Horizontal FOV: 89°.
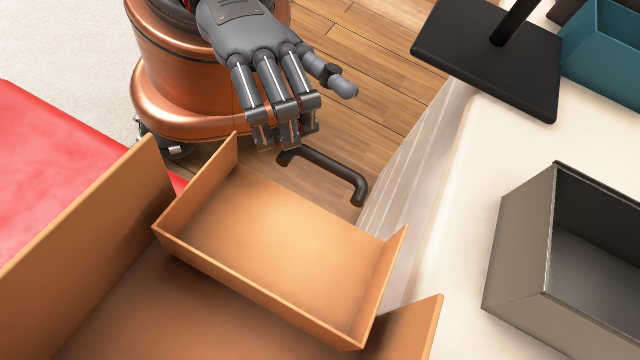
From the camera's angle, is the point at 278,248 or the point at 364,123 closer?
the point at 278,248

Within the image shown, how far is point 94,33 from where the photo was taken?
128.1cm

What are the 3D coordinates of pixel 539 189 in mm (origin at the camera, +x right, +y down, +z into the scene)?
(169, 7, 251)

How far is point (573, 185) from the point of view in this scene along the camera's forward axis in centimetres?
25.5

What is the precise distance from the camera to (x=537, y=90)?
37.4 centimetres

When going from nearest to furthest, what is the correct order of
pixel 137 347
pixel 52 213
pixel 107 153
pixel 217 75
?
pixel 137 347 → pixel 52 213 → pixel 107 153 → pixel 217 75

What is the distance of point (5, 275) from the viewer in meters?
0.119

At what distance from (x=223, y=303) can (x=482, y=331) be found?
0.184 metres

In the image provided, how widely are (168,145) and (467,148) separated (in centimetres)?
90.2

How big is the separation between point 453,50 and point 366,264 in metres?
0.284

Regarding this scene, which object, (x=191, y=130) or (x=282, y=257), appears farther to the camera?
(x=191, y=130)

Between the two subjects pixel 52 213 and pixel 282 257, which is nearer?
pixel 282 257

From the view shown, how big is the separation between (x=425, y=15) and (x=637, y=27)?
5.335ft

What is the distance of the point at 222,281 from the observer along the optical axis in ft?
0.666

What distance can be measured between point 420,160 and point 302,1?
4.799 feet

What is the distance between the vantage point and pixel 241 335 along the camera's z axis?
0.201 m

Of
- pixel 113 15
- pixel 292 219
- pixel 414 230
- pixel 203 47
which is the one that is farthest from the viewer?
pixel 113 15

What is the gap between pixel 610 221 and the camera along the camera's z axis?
10.42 inches

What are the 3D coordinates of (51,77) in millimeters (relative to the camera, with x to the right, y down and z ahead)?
(-942, -360, 1145)

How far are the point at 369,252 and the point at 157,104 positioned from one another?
85.6 cm

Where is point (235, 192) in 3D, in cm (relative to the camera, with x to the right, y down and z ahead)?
(-6.1, 0.9, 23.7)

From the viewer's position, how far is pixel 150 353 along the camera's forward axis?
7.36 inches

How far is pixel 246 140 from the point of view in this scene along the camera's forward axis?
120.5cm
